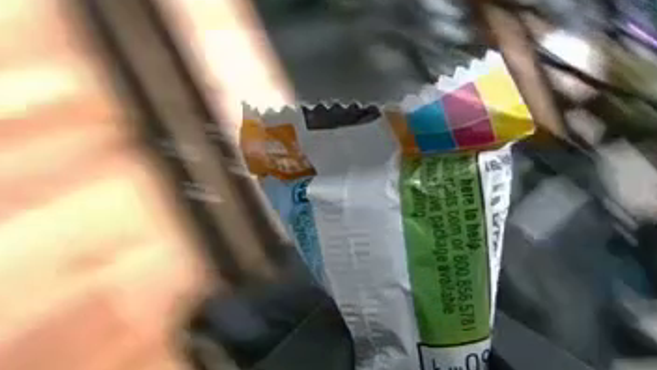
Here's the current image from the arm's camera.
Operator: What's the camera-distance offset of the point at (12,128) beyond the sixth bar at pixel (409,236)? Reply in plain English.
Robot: Something like 12.0 inches.
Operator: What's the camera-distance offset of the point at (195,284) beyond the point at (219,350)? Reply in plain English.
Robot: Something like 5.7 inches.
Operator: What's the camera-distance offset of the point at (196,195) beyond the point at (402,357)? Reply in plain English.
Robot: Something like 15.4 inches.
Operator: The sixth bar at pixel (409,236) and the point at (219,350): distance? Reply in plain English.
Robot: It comes to 9.7 inches.
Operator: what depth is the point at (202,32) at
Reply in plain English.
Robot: I'd say 20.9 inches.
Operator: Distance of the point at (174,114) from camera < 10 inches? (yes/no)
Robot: no
